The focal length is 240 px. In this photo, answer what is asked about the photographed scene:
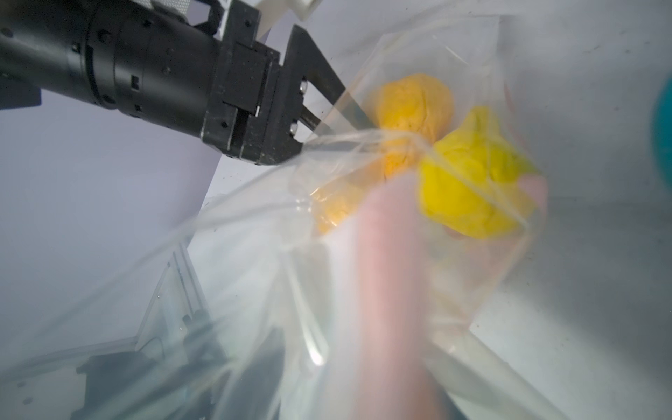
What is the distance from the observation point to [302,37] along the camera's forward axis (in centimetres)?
12.1

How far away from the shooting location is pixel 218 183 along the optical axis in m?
0.450

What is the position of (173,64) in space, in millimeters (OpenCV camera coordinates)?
(-82, -68, 121)

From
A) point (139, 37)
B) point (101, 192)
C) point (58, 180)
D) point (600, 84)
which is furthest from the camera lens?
point (101, 192)

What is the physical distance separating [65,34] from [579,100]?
0.902ft

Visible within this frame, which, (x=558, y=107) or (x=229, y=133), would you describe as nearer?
(x=229, y=133)

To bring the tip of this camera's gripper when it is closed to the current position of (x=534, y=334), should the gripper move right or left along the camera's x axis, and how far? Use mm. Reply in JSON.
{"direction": "right", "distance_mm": 119}

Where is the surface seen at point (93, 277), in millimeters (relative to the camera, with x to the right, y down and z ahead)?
(-485, 137, 479)

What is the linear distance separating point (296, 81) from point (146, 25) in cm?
7.7

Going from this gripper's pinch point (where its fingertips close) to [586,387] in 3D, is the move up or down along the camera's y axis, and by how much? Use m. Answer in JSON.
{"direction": "down", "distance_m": 0.039}

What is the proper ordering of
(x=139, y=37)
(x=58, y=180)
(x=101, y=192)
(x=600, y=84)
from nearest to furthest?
(x=139, y=37) → (x=600, y=84) → (x=58, y=180) → (x=101, y=192)

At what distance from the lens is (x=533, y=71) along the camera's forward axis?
0.529ft

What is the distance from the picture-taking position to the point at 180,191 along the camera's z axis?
505mm

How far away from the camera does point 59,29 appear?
10.5 cm

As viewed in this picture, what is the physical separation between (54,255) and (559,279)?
69.9cm

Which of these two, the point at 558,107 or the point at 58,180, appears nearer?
the point at 558,107

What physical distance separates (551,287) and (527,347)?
3.6cm

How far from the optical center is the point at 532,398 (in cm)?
13.5

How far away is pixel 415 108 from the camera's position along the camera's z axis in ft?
0.514

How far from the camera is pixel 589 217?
0.133m

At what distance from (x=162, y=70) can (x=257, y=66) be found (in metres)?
0.051

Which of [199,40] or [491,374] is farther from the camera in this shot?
[491,374]

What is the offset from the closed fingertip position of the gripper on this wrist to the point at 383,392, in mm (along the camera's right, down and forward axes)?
(28, 46, 35)

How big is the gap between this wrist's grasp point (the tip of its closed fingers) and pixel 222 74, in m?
0.120

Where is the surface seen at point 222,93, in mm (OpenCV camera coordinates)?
(-52, -49, 111)

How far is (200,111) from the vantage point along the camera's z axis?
13.1 cm
